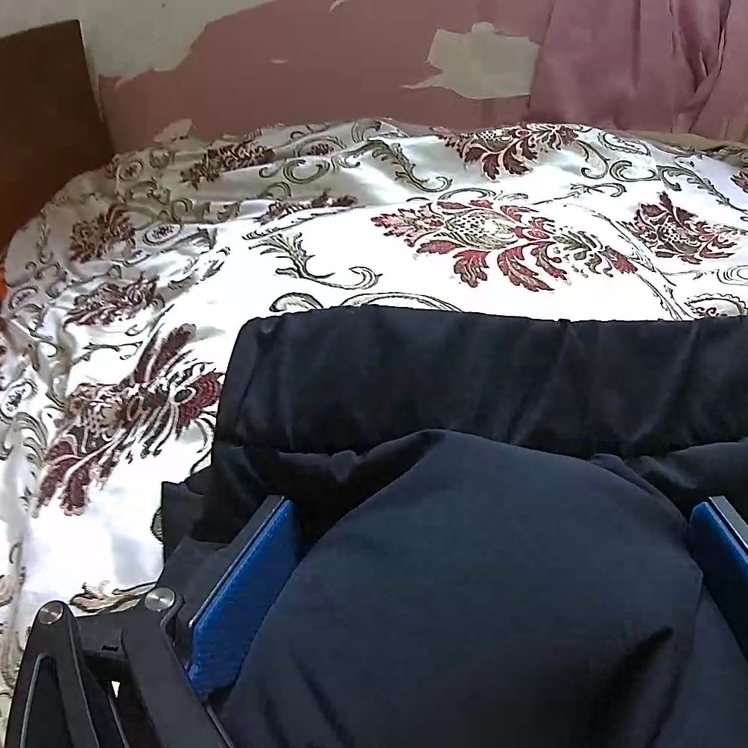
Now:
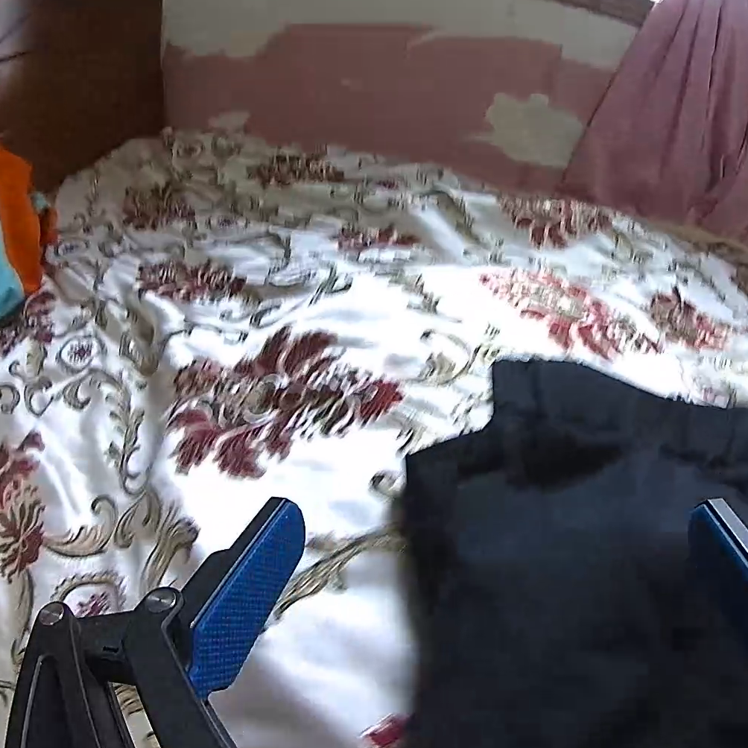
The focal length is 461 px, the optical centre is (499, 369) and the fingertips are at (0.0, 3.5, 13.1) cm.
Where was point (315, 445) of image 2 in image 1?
[133, 465]
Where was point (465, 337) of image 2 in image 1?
[324, 293]
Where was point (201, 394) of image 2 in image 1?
[72, 423]
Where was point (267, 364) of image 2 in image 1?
[139, 375]
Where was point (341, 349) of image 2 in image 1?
[196, 342]
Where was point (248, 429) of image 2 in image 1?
[95, 454]
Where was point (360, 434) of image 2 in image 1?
[174, 447]
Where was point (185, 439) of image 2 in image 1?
[48, 475]
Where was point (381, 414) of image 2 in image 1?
[196, 416]
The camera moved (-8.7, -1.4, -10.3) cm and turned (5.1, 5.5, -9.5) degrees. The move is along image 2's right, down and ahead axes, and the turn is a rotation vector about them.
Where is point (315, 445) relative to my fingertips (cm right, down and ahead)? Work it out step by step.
Same point in image 1: (133, 465)
Lens distortion: too large to triangulate
Depth ≈ 24.0 cm
Right of the camera ≈ -10.2 cm
Down from the camera ≈ 4.2 cm
From the fingertips = (right, down, depth) − fingertips = (-10.2, 4.2, 24.0) − (0.0, 3.5, 13.1) = (-10.2, 0.7, 10.9) cm
Between the fingers? no
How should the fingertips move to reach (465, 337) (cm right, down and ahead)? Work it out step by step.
Same point in image 1: (324, 293)
Lens distortion: small
With the camera's turn undone = (324, 293) rotated by (-5.1, -5.5, 9.5) degrees = (287, 300)
Disparity in x = 287 − 465 = -178 px
Pixels from centre = 287 − 499 = -212 px
Depth = (focal length × move right − pixels from centre × move ahead) ÷ disparity = (461 × (-8.7) − (-212) × (-10.3)) ÷ (-178) = (-4010.7 − 2183.6) ÷ (-178) = -6194.3 ÷ (-178) = 34.8 cm
Right of the camera = (x − centre x) × depth ÷ focal length = (465 − 499) × 34.8 ÷ 461 = -2.6 cm
Down from the camera = (y − centre y) × depth ÷ focal length = (337 − 369) × 34.8 ÷ 461 = -2.4 cm
From the fingertips = (right, down, depth) − fingertips = (-2.6, -2.4, 34.8) − (0.0, 3.5, 13.1) = (-2.6, -5.9, 21.7) cm
Between the fingers? no
